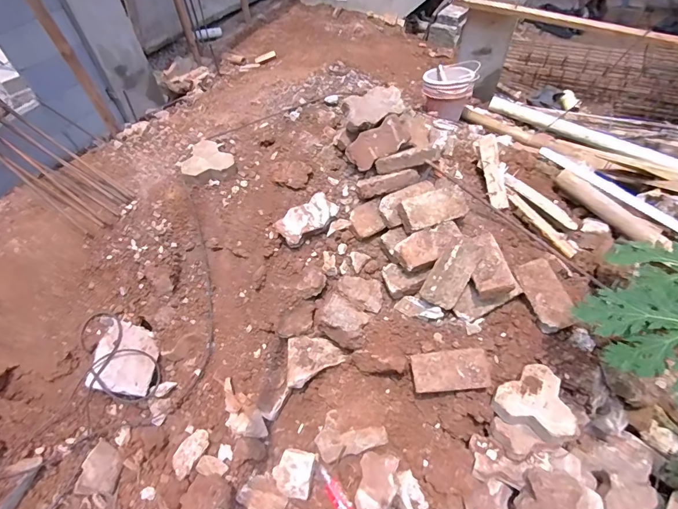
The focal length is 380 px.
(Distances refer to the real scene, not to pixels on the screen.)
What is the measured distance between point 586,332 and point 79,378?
1.647 meters

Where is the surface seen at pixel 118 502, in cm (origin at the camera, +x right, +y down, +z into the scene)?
(-70.8, 78.9, 122.0)

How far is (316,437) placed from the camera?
4.210 ft

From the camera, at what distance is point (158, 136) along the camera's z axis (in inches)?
77.26

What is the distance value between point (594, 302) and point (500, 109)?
1.888 meters

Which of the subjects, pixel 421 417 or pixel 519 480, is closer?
pixel 519 480

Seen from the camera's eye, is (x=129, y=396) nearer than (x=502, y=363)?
No

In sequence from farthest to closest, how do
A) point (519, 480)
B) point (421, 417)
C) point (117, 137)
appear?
1. point (117, 137)
2. point (421, 417)
3. point (519, 480)

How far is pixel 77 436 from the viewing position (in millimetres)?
1259

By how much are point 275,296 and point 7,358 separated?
91.1 cm

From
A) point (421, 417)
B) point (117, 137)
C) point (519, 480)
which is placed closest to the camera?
point (519, 480)

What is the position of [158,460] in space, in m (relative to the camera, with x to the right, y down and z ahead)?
(-0.617, 0.696, 1.300)

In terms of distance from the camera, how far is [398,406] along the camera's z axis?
1.262 metres

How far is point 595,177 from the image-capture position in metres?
1.580

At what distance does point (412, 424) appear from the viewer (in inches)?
49.31

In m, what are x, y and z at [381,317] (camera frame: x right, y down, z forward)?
(0.133, 0.197, 1.249)

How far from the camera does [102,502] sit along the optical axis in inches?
47.69

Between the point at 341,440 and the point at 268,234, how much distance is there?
72.3cm

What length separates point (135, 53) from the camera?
2.337 m

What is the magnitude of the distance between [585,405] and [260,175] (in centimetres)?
128.0

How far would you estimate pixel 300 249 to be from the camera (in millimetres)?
1336

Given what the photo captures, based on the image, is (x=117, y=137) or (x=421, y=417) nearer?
(x=421, y=417)

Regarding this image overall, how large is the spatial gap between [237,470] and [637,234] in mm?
1574
